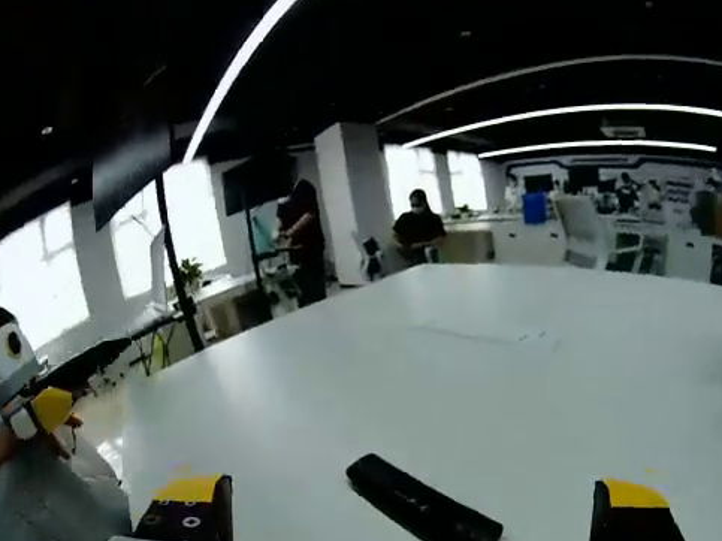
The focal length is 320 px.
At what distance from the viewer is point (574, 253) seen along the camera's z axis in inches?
67.75

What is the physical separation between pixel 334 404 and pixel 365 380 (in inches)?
2.62

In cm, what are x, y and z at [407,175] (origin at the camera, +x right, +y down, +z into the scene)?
(67.4, -149.4, 473.2)

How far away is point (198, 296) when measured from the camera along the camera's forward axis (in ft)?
6.92

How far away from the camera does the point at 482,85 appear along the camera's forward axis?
302.7 centimetres

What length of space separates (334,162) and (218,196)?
1484mm

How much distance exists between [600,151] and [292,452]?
5464 mm

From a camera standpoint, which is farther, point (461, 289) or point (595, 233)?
point (595, 233)

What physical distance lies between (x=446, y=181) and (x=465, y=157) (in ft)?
1.98

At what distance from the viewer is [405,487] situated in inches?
8.29

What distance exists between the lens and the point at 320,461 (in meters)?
0.28

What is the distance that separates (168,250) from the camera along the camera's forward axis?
0.85 metres

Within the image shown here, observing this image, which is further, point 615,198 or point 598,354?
point 615,198

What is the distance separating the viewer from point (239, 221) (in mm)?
3737

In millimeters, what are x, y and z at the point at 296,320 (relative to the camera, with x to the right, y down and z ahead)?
(-176, 131, 839)

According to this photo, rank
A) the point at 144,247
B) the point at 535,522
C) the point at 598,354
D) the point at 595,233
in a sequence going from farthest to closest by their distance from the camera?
1. the point at 144,247
2. the point at 595,233
3. the point at 598,354
4. the point at 535,522

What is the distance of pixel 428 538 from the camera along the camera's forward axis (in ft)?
0.54

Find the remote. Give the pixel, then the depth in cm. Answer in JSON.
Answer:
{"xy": [423, 508], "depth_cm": 18.4}
